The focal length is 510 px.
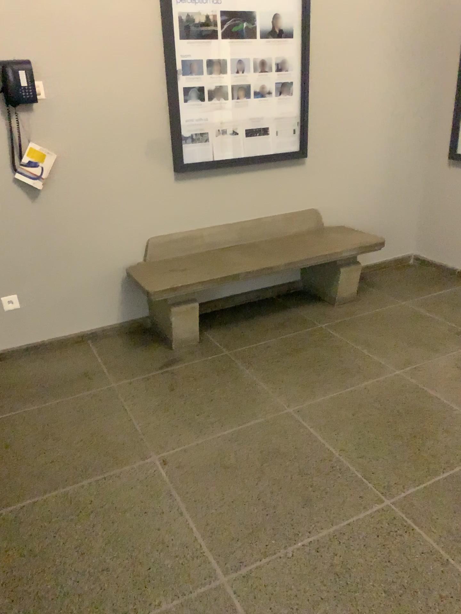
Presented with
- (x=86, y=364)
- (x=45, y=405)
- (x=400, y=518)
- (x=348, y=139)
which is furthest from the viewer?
(x=348, y=139)

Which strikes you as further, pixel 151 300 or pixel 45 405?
pixel 151 300

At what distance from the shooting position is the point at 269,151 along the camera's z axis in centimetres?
345

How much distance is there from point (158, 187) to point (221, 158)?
0.46m

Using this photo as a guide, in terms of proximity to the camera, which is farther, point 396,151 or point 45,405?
point 396,151

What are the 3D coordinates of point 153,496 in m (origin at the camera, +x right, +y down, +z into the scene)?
(-0.29, 0.76, 1.99)

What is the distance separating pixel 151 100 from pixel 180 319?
4.26 ft

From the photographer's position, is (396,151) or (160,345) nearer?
(160,345)

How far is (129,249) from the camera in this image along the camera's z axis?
10.7 ft

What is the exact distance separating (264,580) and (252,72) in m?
2.81

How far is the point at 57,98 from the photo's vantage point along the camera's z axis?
2.77 metres

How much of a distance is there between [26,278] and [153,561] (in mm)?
1890

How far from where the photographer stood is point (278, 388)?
8.74 feet

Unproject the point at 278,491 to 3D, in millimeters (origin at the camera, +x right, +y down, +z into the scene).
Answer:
(190, 743, 1983)

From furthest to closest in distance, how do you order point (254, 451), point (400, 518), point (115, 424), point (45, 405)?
point (45, 405)
point (115, 424)
point (254, 451)
point (400, 518)

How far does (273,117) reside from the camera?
11.1 ft

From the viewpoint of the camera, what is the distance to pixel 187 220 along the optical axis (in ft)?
11.0

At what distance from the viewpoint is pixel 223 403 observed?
2.57 metres

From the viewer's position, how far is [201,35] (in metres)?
3.00

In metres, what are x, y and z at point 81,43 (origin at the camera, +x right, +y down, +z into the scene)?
(-0.79, -1.38, 2.74)

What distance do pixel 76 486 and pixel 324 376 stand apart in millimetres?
1363

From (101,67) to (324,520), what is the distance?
2.52 metres

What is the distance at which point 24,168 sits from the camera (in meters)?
2.77
